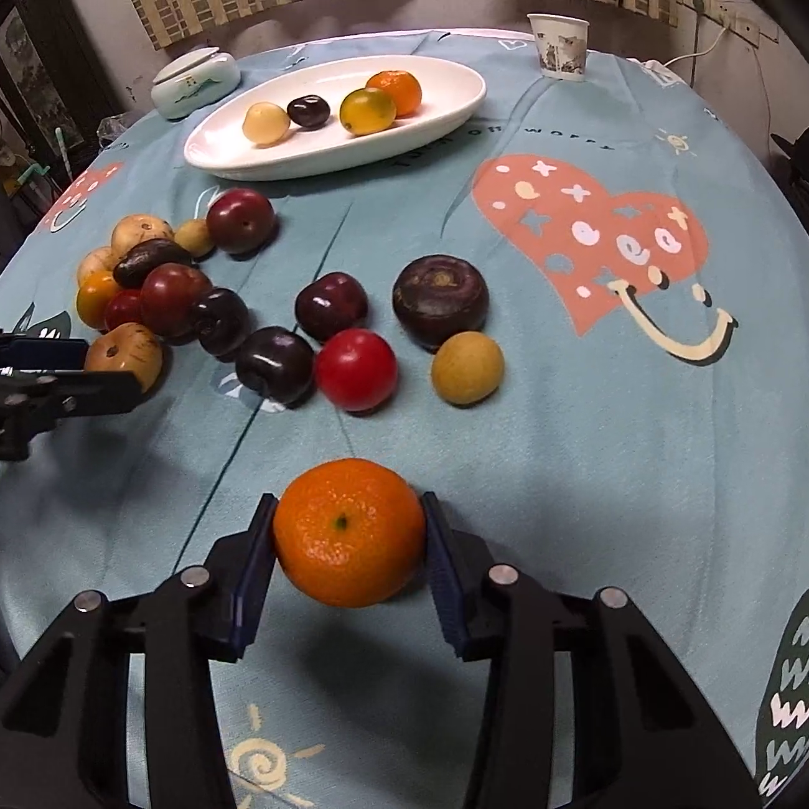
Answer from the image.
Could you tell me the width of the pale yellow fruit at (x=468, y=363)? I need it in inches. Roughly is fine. 1 in
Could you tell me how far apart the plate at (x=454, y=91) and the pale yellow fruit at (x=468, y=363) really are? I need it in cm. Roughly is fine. 27 cm
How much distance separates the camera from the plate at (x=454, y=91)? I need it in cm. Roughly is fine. 23 cm
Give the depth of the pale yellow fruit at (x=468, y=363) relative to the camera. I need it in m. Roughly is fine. 0.13 m
